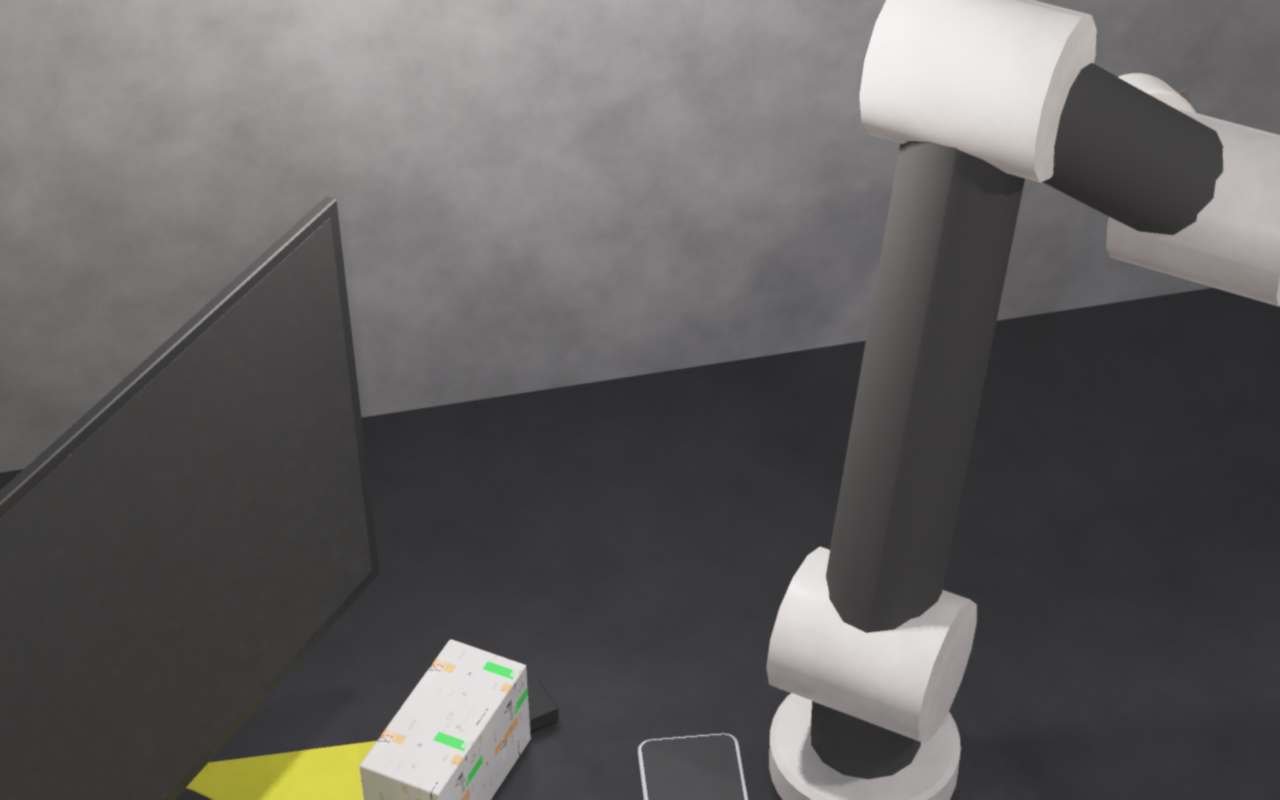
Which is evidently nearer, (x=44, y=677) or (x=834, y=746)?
(x=44, y=677)

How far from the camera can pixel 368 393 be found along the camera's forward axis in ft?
6.707

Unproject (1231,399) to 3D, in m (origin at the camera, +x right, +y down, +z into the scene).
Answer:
(0.508, 0.000, 2.066)

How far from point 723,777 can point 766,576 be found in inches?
8.52

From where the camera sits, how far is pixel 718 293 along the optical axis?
2.058m

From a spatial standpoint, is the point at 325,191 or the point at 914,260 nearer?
the point at 914,260

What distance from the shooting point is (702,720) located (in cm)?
179.7

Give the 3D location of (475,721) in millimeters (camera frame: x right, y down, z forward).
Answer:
(-116, 226, 1689)

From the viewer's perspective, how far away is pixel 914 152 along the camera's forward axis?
1.484 m

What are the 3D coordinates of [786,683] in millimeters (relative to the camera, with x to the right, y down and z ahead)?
(101, 196, 1665)

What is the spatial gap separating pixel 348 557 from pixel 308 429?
142mm

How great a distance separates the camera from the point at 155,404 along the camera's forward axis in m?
1.422

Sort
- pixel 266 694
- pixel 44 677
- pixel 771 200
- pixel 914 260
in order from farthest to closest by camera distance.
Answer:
pixel 771 200
pixel 266 694
pixel 914 260
pixel 44 677

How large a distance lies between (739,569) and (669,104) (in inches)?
14.77

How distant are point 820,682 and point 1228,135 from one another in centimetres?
45.4

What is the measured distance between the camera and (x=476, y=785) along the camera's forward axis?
1.704 m

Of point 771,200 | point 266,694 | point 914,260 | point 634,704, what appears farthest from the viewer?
point 771,200

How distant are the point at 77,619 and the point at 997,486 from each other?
2.777ft

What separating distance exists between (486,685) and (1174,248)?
22.46 inches

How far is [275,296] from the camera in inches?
59.11

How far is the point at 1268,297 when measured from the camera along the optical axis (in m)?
1.533

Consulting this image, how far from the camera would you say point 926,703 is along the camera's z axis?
1.623 m

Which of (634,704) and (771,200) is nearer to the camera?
(634,704)
